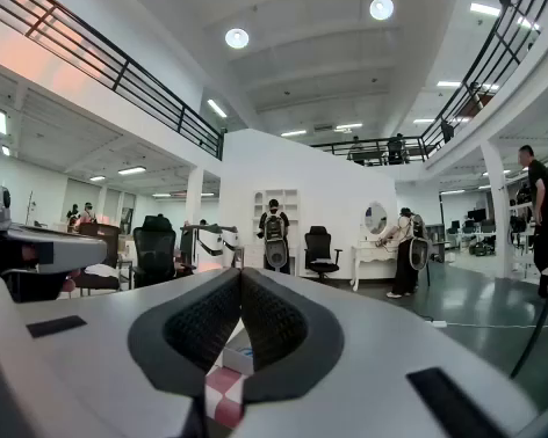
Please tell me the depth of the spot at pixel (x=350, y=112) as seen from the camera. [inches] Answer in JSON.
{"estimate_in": 249.6}
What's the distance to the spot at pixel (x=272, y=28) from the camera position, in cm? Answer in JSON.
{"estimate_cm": 294.1}
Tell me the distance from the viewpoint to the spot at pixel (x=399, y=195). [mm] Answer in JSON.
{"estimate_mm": 4755}
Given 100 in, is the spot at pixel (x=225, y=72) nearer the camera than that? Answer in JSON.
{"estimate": false}
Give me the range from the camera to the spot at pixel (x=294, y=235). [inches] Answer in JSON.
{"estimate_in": 141.6}
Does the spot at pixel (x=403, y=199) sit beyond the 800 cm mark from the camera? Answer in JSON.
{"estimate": false}
